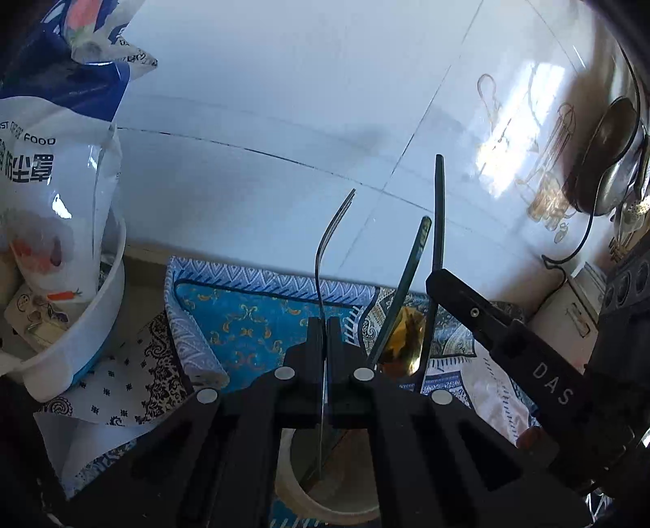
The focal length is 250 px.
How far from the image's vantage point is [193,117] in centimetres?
14.9

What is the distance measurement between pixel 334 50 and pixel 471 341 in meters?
0.465

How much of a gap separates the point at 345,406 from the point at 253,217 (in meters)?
0.188

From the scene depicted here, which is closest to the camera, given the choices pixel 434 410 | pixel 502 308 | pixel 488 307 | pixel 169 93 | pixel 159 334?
pixel 434 410

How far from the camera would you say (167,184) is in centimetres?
18.0

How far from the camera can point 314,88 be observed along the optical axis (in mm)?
152

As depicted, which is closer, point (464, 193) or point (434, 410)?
point (434, 410)

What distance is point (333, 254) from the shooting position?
263 mm

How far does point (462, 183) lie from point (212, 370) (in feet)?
0.910

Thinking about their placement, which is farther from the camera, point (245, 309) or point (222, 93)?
point (245, 309)

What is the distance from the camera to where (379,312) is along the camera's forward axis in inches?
12.18

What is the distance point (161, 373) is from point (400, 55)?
0.308 m

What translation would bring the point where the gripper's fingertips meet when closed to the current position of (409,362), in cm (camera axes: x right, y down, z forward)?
(5.3, 2.9, 1.1)

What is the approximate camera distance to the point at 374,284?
0.993 ft

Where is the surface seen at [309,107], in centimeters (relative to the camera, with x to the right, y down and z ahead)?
(-1.2, -11.6, 16.2)

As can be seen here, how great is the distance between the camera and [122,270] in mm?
151

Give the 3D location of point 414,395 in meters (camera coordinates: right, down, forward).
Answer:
(0.029, 0.043, 0.069)

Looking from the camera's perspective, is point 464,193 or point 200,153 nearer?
point 200,153

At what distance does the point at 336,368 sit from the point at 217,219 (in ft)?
0.602

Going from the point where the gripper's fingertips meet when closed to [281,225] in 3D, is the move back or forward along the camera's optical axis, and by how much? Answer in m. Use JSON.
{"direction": "forward", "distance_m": 0.099}

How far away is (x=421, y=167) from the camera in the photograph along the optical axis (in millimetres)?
207

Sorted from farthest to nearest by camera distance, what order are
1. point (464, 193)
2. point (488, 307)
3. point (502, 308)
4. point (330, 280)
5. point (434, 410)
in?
1. point (502, 308)
2. point (330, 280)
3. point (464, 193)
4. point (488, 307)
5. point (434, 410)

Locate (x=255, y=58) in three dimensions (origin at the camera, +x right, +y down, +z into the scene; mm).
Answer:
(-50, -144, 128)

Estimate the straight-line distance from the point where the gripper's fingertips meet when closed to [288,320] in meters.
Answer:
0.157

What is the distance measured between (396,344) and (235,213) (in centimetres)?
17.2

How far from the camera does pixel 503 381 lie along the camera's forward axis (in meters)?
0.341

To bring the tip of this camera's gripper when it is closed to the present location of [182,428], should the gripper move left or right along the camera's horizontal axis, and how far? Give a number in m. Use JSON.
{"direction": "left", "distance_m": 0.040}
